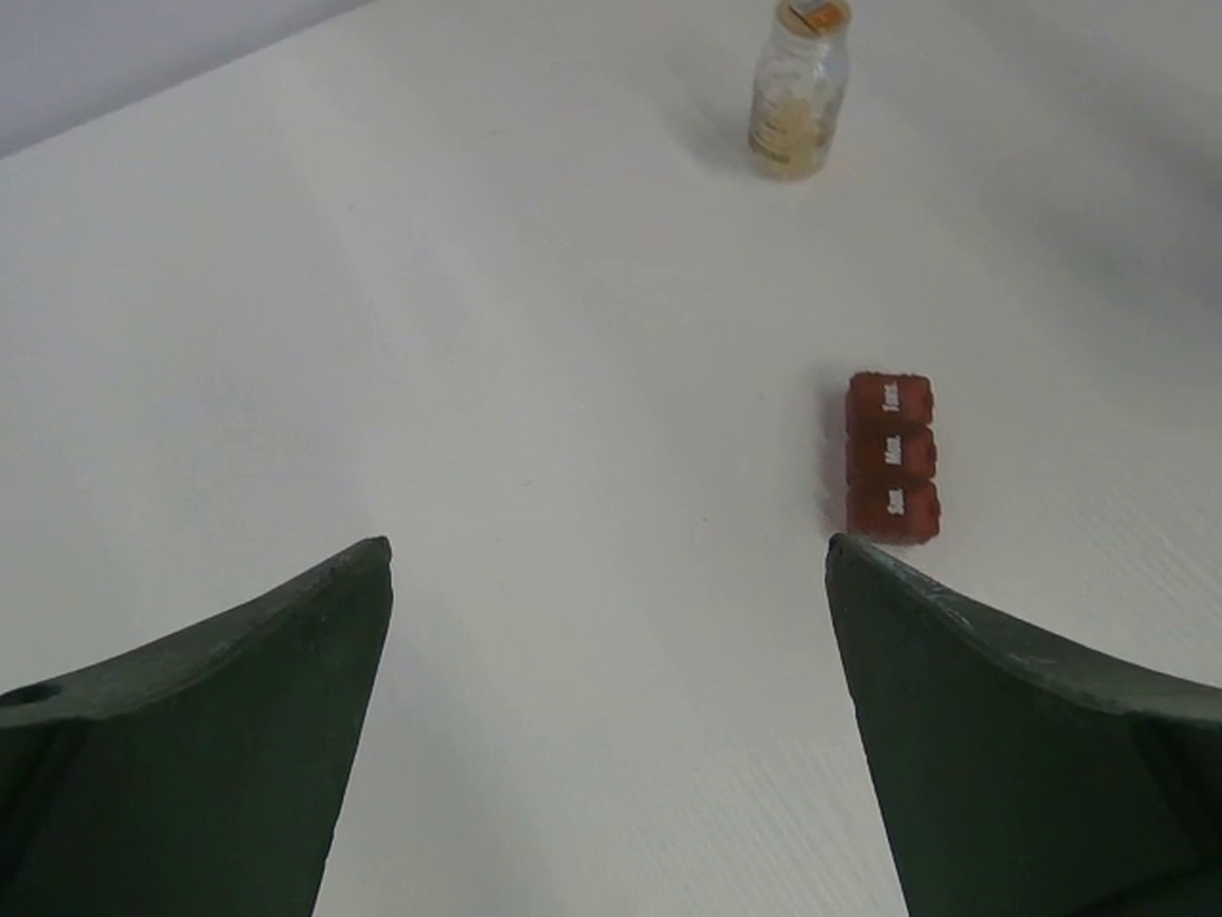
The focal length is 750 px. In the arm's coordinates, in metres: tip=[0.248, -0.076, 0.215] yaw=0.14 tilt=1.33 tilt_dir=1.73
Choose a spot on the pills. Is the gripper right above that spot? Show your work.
Pills: at (785, 140)
Where the gripper would land: (649, 700)
Gap right in the image ≈ 0.089 m
Gap up in the image ≈ 0.307 m
Image right, in the arm's axes = (cos(yaw), sin(yaw)) = (cos(0.14), sin(0.14)) = (0.990, 0.140)
Image up, in the arm's axes = (-sin(yaw), cos(yaw)) = (-0.140, 0.990)
Move = gap right × image right + gap up × image up = 0.089 × (0.990, 0.140) + 0.307 × (-0.140, 0.990) = (0.045, 0.316) m
Target = tip + move = (0.248, -0.076) + (0.045, 0.316) = (0.293, 0.240) m
Distance to move = √(0.045² + 0.316²) = 0.319 m
Lined up (within 0.02 m)? 0.319 ≥ 0.02, so no
